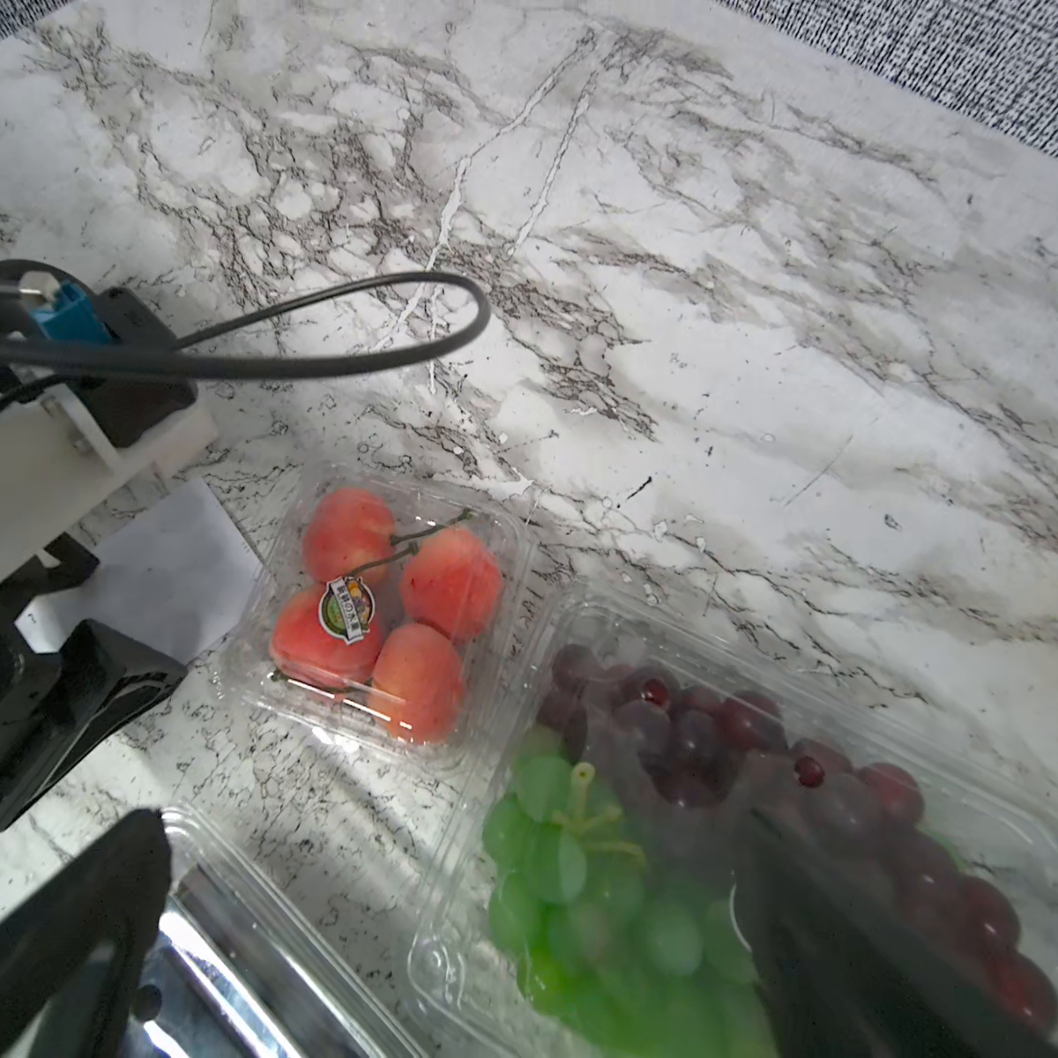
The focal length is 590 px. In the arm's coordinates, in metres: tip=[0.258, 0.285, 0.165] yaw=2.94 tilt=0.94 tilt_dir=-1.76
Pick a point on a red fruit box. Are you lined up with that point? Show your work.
Red fruit box: at (377, 637)
Where the gripper would land if lowered vertically: (462, 844)
Error right in the picture: about -0.033 m
Error up in the picture: about 0.067 m
Picture right, in the arm's axes = (cos(yaw), sin(yaw)) = (cos(2.94), sin(2.94)) = (-0.980, 0.200)
Picture up, in the arm's axes = (-sin(yaw), cos(yaw)) = (-0.200, -0.980)
Move = error right * picture right + error up * picture up = -0.033 * (-0.980, 0.200) + 0.067 * (-0.200, -0.980) = (0.019, -0.072) m
Target = tip + move = (0.258, 0.285) + (0.019, -0.072) = (0.277, 0.213) m
Length of the move = sqrt(0.019^2 + (-0.072)^2) = 0.074 m
Lined up (within 0.02 m)? 0.074 >= 0.02, so no
